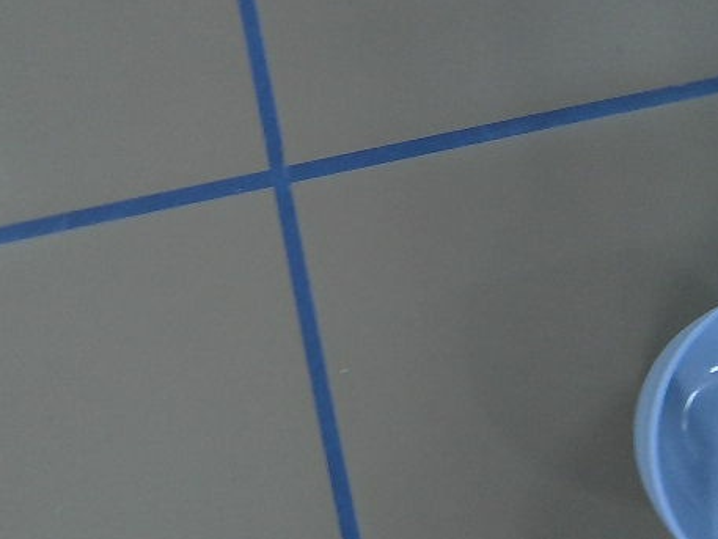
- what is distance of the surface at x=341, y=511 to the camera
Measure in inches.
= 15.8
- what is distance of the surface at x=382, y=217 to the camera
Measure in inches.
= 16.4
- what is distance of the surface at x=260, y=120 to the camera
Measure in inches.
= 16.5
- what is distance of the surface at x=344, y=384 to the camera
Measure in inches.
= 16.0
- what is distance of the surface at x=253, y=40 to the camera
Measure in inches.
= 16.6
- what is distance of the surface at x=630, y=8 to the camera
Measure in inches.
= 17.1
